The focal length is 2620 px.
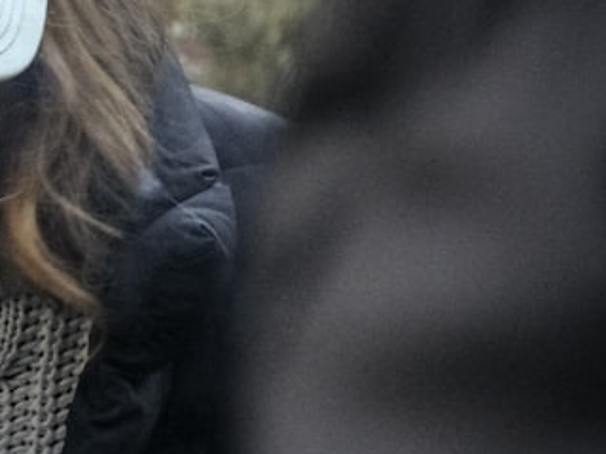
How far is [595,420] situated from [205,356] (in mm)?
1275

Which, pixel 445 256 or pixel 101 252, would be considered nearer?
pixel 445 256

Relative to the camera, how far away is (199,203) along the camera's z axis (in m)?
1.97

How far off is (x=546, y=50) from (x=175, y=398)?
129cm

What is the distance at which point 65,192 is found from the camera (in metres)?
1.95

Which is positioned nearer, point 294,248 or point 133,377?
point 294,248

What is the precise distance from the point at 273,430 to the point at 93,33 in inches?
50.7

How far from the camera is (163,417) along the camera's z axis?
6.51ft

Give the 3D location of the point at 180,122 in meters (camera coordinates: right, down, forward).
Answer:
(-0.10, -0.08, 2.05)

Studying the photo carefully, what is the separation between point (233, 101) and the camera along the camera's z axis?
2241 millimetres

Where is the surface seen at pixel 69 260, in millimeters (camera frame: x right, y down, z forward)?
(-176, 25, 1966)

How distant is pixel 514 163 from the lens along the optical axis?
2.34 feet

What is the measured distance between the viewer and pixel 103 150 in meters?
1.97

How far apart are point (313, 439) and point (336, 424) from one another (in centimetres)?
1

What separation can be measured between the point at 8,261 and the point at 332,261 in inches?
48.9

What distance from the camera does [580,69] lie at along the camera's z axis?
70 centimetres

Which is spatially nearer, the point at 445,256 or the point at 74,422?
the point at 445,256

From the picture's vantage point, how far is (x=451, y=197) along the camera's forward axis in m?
0.72

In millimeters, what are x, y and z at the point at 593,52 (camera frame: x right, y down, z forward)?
(78, -47, 703)

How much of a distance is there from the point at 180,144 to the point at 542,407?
4.35 feet

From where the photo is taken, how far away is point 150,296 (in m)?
1.92
